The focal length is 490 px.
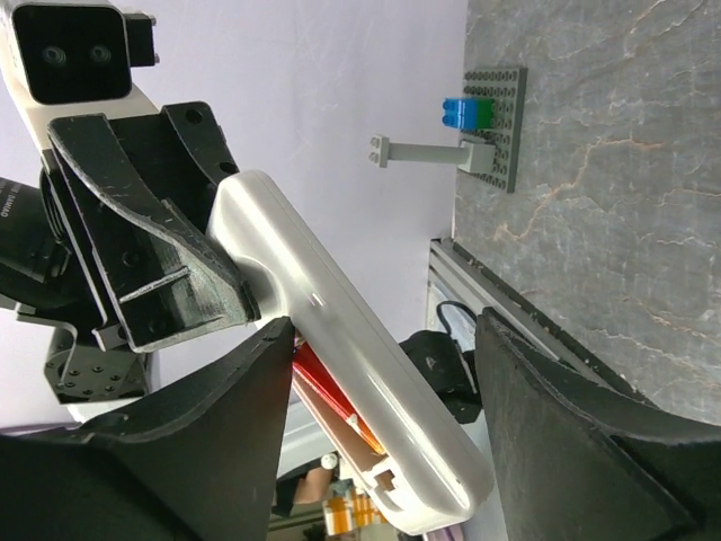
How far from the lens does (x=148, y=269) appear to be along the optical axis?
0.208m

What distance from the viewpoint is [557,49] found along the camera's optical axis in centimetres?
42.7

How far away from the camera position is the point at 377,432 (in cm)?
14.1

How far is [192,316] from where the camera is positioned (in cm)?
19.2

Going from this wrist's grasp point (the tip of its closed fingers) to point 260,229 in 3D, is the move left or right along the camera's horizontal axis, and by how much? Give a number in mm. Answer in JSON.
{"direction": "left", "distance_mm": 39}

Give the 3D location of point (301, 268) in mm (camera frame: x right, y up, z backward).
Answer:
(-18, 1, -151)

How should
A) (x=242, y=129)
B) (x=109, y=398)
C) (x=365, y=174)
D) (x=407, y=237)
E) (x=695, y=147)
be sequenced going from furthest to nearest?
(x=407, y=237) → (x=365, y=174) → (x=242, y=129) → (x=109, y=398) → (x=695, y=147)

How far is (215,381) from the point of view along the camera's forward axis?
0.095 m

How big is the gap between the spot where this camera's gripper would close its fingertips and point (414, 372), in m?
0.016

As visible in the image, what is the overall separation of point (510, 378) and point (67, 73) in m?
0.225

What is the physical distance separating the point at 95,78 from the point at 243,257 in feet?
0.435

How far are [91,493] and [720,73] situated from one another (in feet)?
1.178

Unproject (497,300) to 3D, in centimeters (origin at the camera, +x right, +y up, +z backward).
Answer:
(16.4, -3.6, -57.3)

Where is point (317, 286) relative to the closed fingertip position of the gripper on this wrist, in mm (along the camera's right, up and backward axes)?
(-21, 13, 0)

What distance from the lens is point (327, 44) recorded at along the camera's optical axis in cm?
64.0

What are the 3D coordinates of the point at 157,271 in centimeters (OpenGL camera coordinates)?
(-8.3, 0.0, -20.4)

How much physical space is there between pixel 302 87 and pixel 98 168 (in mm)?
504

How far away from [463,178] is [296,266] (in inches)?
21.12

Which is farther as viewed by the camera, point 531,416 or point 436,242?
point 436,242

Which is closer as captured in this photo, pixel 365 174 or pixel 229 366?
pixel 229 366

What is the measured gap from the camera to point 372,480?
0.153 meters

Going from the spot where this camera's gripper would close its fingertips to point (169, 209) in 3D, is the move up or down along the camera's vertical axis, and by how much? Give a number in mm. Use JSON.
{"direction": "up", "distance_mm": 40}

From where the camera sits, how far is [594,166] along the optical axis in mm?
391

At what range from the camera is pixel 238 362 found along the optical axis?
10.6 cm

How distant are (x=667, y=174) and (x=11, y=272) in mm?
402

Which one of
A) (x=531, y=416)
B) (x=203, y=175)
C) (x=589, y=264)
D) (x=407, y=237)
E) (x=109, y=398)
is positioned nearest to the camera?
(x=531, y=416)

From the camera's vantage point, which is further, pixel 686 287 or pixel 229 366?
pixel 686 287
